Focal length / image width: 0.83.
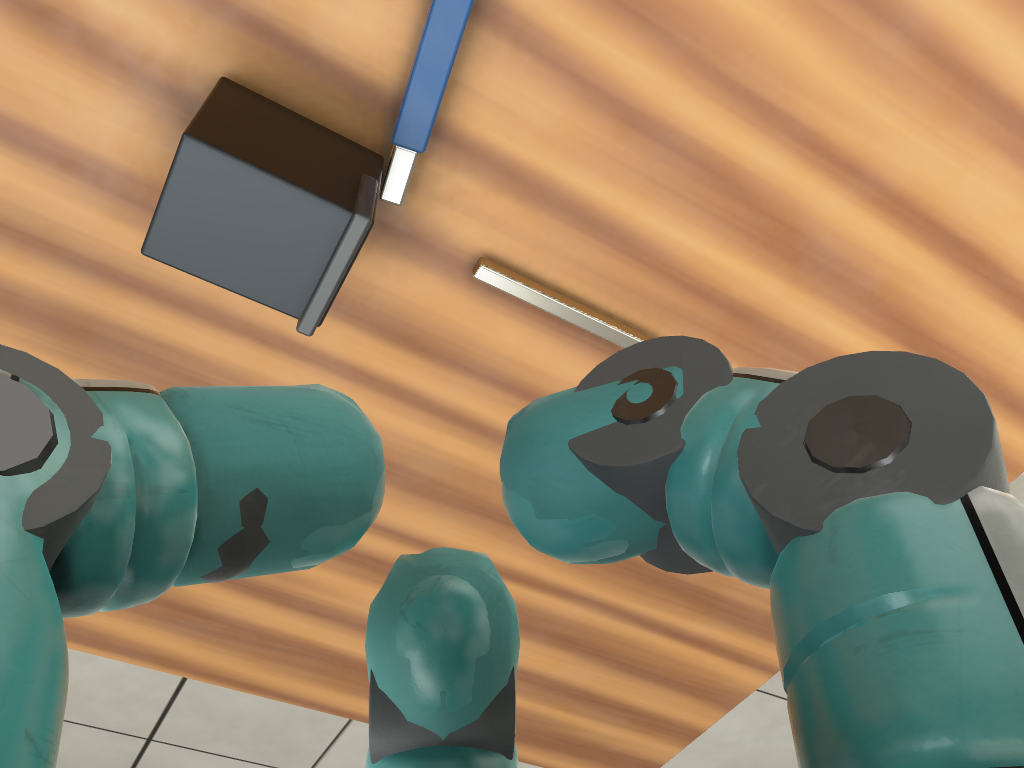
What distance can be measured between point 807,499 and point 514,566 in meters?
0.528

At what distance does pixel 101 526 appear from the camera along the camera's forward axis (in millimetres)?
78

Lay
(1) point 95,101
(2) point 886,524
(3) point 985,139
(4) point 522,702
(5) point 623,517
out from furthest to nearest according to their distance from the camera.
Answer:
(4) point 522,702, (3) point 985,139, (1) point 95,101, (5) point 623,517, (2) point 886,524

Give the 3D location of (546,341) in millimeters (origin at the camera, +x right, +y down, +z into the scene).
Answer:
(19, -24, 478)

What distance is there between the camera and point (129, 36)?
369 millimetres

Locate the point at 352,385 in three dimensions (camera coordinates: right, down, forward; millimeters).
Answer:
(-91, 1, 489)

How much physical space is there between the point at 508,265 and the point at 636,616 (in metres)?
0.314

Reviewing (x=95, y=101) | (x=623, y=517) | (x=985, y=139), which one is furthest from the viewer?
(x=985, y=139)

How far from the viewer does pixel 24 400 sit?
0.076 m

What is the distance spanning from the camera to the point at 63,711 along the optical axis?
0.068 meters

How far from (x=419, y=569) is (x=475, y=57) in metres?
0.311

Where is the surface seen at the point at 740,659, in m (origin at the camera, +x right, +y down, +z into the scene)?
(0.180, 0.218, 0.674)

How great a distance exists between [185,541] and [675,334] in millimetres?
417

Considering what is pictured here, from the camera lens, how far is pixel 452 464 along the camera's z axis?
1.741 ft

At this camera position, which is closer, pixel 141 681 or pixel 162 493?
pixel 162 493

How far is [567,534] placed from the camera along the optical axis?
10.1cm

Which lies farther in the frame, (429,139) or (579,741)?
(579,741)

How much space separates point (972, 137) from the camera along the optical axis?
0.419m

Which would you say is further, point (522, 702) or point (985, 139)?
point (522, 702)

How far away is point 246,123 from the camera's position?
1.172 ft

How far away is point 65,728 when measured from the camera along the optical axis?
2.099 m

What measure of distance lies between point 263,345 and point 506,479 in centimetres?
39.0

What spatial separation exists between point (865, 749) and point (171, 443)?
2.61 inches
